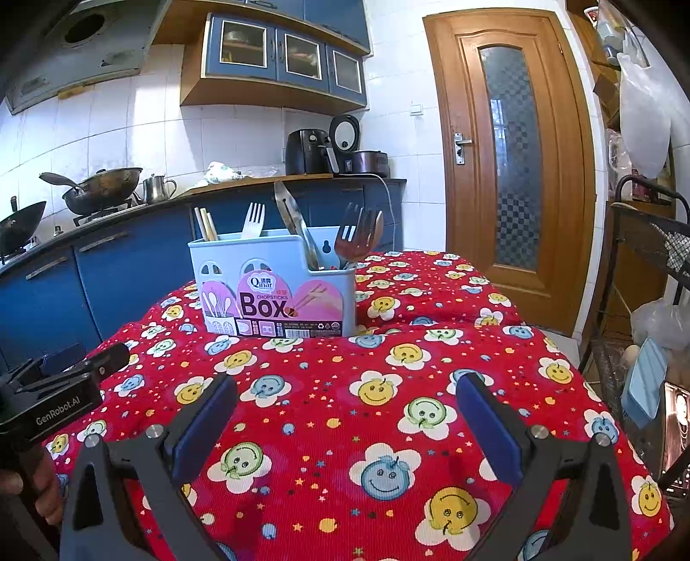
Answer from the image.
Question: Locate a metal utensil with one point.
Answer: 293,215

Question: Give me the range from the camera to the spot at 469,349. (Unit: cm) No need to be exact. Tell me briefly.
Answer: Relative to the camera, the spot at 469,349 sits at a depth of 22 cm.

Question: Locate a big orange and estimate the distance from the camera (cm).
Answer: I don't see a big orange.

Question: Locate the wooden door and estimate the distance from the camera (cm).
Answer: 509,159, 107 cm

